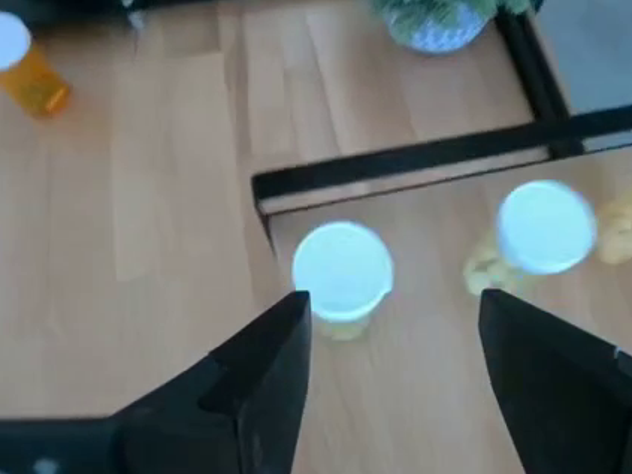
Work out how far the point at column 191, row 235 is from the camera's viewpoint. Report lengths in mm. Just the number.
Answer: 359
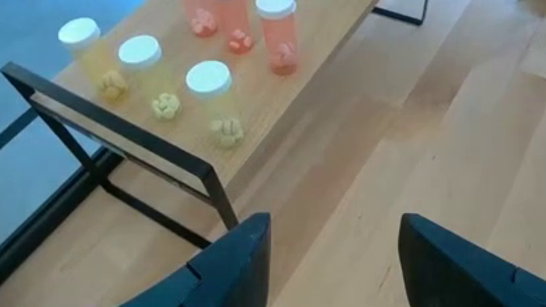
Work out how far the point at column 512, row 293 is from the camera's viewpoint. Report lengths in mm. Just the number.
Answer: 65
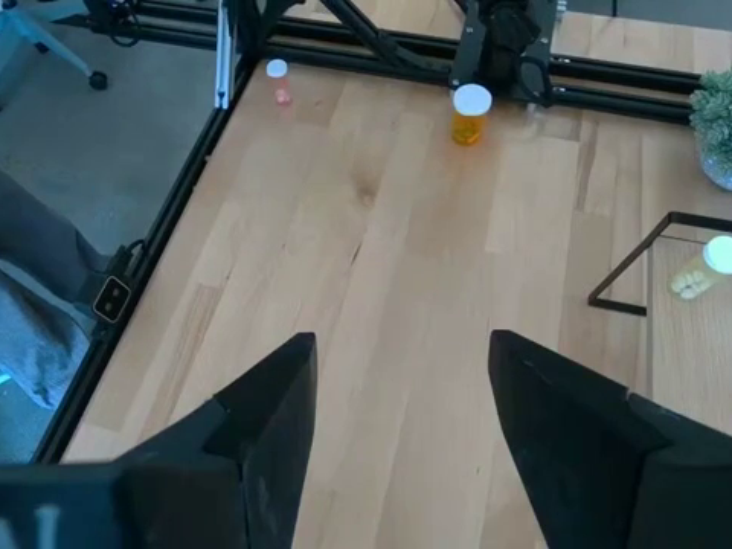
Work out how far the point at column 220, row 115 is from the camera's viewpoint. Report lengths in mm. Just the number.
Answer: 689
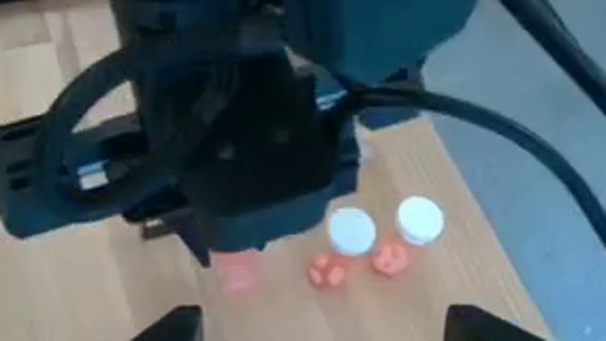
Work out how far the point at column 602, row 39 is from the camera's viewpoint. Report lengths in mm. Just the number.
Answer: 2140
